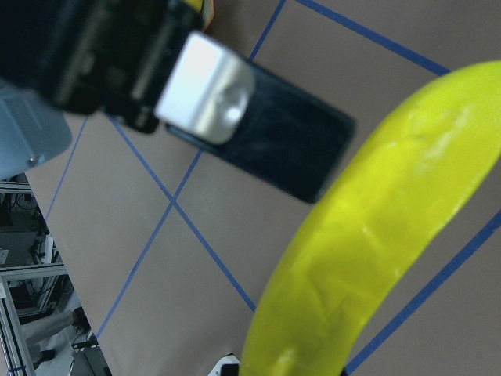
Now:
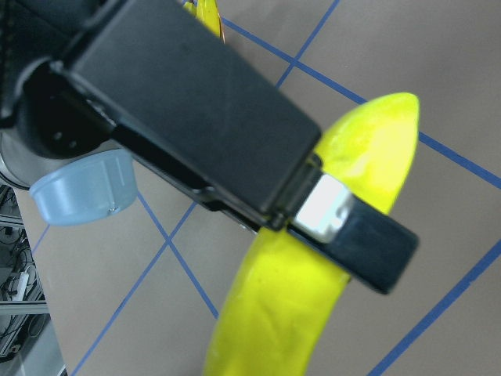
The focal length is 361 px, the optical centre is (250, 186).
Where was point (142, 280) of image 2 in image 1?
[152, 241]
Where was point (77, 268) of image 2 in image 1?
[88, 233]
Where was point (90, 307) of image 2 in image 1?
[106, 270]
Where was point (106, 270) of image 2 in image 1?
[117, 234]
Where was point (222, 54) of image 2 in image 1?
moved
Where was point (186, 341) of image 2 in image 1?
[200, 299]
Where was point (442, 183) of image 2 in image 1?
hidden
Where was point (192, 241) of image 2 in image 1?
[196, 201]
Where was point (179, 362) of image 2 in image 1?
[195, 319]
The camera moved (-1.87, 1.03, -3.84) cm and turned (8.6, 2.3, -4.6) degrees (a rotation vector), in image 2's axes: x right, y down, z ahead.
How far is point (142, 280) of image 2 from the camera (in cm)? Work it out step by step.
Match in image 1: (152, 241)
Lens distortion: small
With the camera's turn undone = (152, 241) rotated by (-8.6, -2.3, 4.6) degrees = (126, 290)
Shift in x = 126 - 142 = -16 px
Pixels from centre = 126 - 250 = -124 px
Depth = (focal length * move right - pixels from centre * move ahead) / shift = (361 * (-1.87) - (-124) * (-3.84)) / (-16) = (-675.07 - 476.16) / (-16) = -1151.23 / (-16) = 72.0 cm
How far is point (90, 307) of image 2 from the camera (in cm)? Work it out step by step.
Match in image 1: (106, 270)
Lens distortion: small
With the camera's turn undone = (106, 270) rotated by (-8.6, -2.3, 4.6) degrees = (73, 318)
Shift in x = 73 - 90 = -17 px
Pixels from centre = 73 - 250 = -177 px
Depth = (focal length * move right - pixels from centre * move ahead) / shift = (361 * (-1.87) - (-177) * (-3.84)) / (-17) = (-675.07 - 679.68) / (-17) = -1354.75 / (-17) = 79.7 cm
